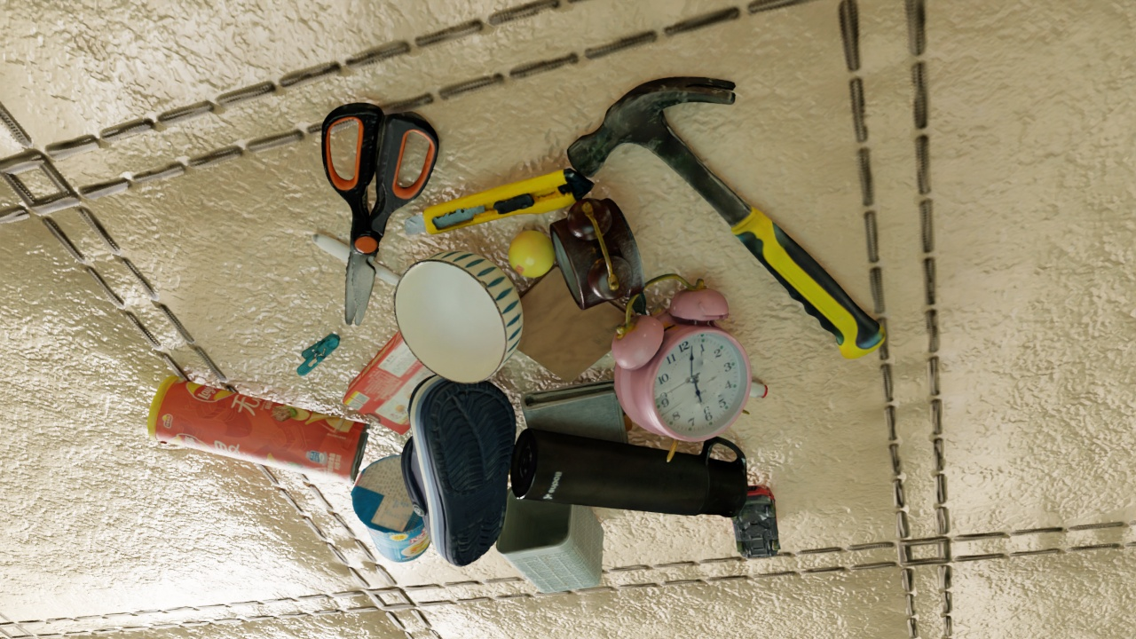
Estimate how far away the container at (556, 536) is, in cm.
93.7
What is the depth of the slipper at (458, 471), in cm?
84.0
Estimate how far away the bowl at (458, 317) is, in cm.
71.4
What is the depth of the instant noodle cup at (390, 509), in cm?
93.8
